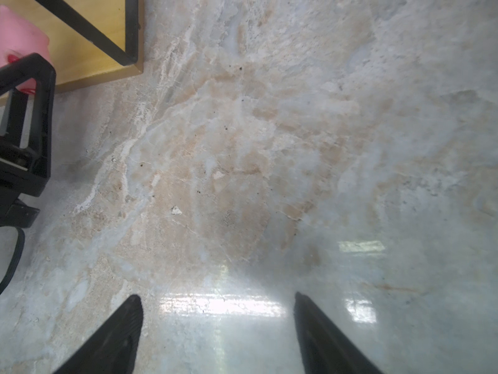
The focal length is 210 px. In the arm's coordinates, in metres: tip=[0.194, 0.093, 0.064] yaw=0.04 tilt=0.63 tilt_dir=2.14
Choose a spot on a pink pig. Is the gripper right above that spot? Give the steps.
Pink pig: pixel (19, 39)
Where the gripper would land: (243, 269)
Error right in the image ~ -0.138 m
Error up in the image ~ 0.148 m
Image right, in the arm's axes = (cos(yaw), sin(yaw)) = (cos(0.04), sin(0.04)) = (0.999, 0.040)
Image up, in the arm's axes = (-sin(yaw), cos(yaw)) = (-0.040, 0.999)
Move = error right * image right + error up * image up = -0.138 * (0.999, 0.040) + 0.148 * (-0.040, 0.999) = (-0.144, 0.142) m
New position = tip + move = (0.194, 0.093) + (-0.144, 0.142) = (0.050, 0.235) m
Length of the move = sqrt((-0.144)**2 + 0.142**2) = 0.202 m
Lined up (within 0.02 m)? 0.202 >= 0.02, so no
